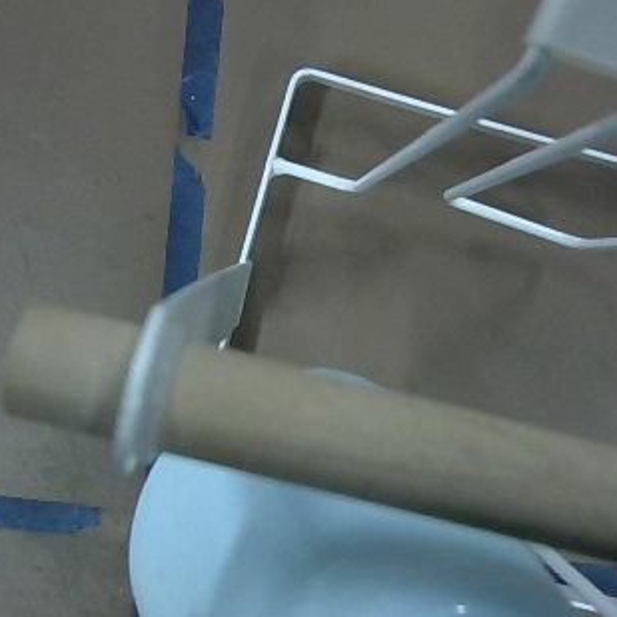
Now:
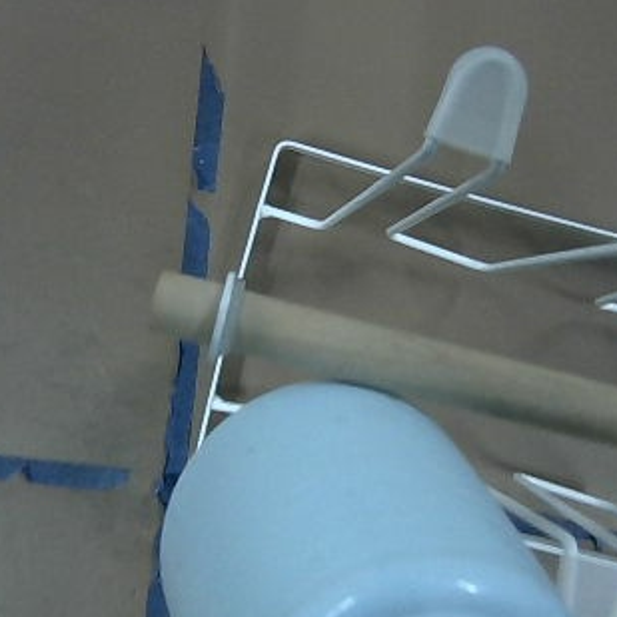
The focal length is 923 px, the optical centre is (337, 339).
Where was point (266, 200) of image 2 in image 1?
[279, 151]
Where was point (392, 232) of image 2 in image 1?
[453, 196]
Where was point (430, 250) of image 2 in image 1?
[506, 220]
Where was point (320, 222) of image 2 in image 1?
[353, 182]
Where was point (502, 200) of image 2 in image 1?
[605, 151]
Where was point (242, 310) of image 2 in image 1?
[177, 380]
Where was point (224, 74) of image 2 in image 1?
out of view
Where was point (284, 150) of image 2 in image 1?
[304, 82]
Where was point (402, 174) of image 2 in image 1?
[476, 116]
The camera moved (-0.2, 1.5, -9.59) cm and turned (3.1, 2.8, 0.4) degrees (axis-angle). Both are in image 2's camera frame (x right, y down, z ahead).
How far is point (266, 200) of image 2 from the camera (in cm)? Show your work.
In image 1: (279, 151)
Lens distortion: small
Corrected for the turn = (279, 151) rotated by (-3.1, -2.8, -0.4) degrees = (233, 202)
Disparity in x = 233 - 266 = -33 px
Pixels from centre = 233 - 337 = -104 px
Depth = (focal length × move right - pixels from centre × move ahead) / disparity = (923 × (-0.2) - (-104) × (-9.59)) / (-33) = (-184.6 - 997.36) / (-33) = -1181.96 / (-33) = 35.8 cm
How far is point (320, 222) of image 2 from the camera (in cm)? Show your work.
In image 1: (353, 182)
Lens distortion: small
Corrected for the turn = (353, 182) rotated by (-3.1, -2.8, -0.4) degrees = (307, 233)
Disparity in x = 307 - 320 = -13 px
Pixels from centre = 307 - 337 = -30 px
Depth = (focal length × move right - pixels from centre × move ahead) / disparity = (923 × (-0.2) - (-30) × (-9.59)) / (-13) = (-184.6 - 287.7) / (-13) = -472.3 / (-13) = 36.3 cm
